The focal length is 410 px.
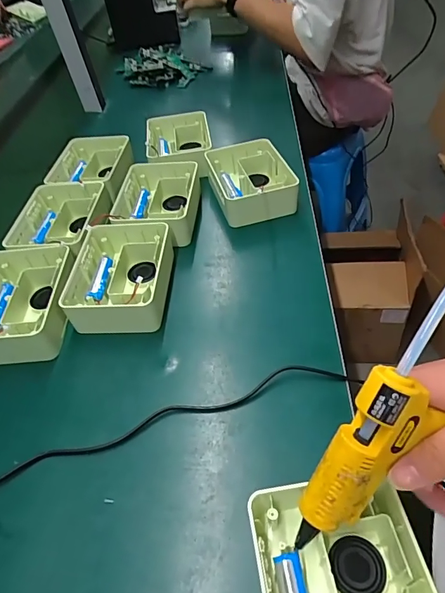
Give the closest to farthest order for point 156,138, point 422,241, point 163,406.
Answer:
point 163,406 → point 156,138 → point 422,241

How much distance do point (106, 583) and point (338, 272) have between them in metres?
0.933

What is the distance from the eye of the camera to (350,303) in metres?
1.066

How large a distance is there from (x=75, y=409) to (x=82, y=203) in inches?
12.65

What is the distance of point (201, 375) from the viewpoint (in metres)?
0.421

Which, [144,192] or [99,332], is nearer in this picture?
[99,332]

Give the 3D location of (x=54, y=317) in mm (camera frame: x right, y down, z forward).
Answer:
(-187, 23, 458)

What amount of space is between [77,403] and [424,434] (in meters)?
0.317

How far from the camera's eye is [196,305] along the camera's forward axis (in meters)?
0.481

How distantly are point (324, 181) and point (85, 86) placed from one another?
30.13 inches

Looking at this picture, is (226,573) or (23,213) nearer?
(226,573)

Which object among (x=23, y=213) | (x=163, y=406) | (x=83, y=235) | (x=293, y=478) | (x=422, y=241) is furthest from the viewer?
(x=422, y=241)

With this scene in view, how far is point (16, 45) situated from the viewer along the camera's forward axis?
1.504 m

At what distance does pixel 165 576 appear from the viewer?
30.6cm

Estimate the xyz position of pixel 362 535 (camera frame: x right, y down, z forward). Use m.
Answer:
(0.104, 0.177, 0.305)

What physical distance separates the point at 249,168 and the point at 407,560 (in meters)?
0.531

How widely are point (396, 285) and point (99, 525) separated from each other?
36.56 inches

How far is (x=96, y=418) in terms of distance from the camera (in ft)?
1.313

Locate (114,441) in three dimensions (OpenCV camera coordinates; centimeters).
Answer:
(-10.0, 13.4, 37.8)

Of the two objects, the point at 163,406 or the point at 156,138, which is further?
the point at 156,138

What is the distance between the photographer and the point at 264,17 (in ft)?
2.844

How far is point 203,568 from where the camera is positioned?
308 millimetres

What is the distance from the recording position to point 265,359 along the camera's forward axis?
17.08 inches
